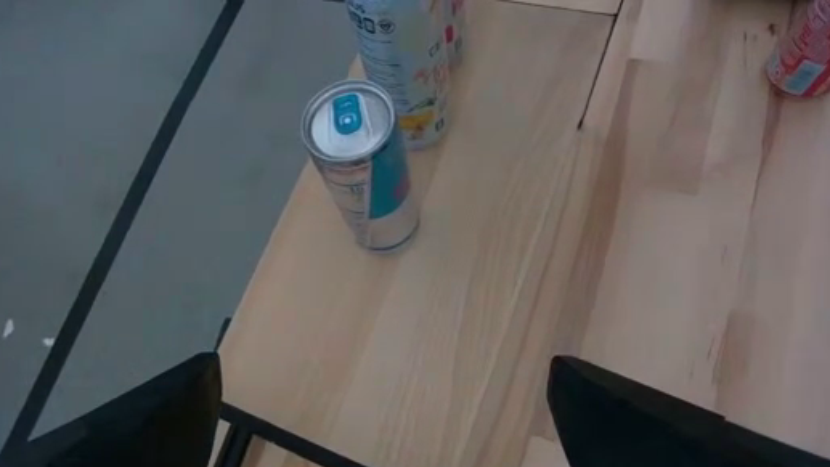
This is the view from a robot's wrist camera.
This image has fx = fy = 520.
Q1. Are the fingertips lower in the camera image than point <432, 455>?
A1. no

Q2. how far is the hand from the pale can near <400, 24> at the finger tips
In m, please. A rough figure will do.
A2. 0.24 m

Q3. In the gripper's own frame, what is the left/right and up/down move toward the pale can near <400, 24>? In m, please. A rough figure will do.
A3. right 0.02 m; up 0.10 m

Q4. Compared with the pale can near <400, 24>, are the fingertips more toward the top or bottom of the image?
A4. bottom

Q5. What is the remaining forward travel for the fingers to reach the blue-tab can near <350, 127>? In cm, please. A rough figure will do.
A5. 19 cm

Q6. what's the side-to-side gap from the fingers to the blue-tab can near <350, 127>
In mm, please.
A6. left 12 mm

